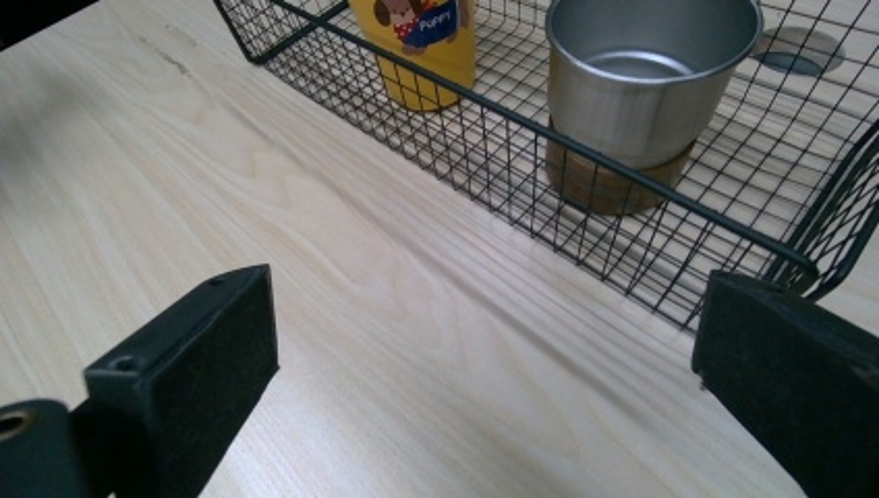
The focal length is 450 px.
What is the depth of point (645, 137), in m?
0.18
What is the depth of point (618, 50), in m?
0.22
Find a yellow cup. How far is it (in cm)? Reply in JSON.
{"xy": [415, 46], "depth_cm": 24.6}
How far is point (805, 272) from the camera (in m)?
0.12
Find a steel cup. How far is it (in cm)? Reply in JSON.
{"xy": [645, 88], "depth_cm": 15.6}
